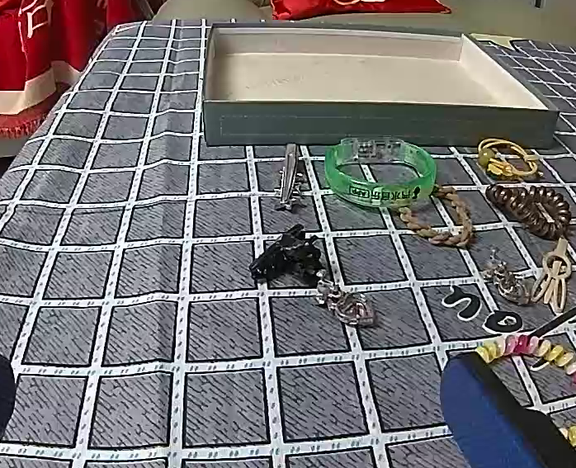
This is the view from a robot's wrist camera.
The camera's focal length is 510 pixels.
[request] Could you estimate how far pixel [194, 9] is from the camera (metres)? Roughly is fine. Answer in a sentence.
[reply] The estimated depth of pixel [194, 9] from the camera is 0.89 metres.
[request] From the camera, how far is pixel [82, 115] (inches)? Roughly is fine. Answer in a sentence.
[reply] Relative to the camera, pixel [82, 115] sits at a depth of 15 inches.
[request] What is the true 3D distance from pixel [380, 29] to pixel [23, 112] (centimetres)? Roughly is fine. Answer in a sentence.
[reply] From pixel [380, 29] to pixel [23, 112] it is 79 centimetres.
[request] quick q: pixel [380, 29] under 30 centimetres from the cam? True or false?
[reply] false
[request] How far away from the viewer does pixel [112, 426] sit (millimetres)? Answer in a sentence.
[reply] Measured from the camera, pixel [112, 426] is 188 millimetres away.
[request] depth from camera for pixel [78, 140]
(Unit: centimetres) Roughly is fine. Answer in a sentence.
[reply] The distance from the camera to pixel [78, 140] is 36 centimetres.
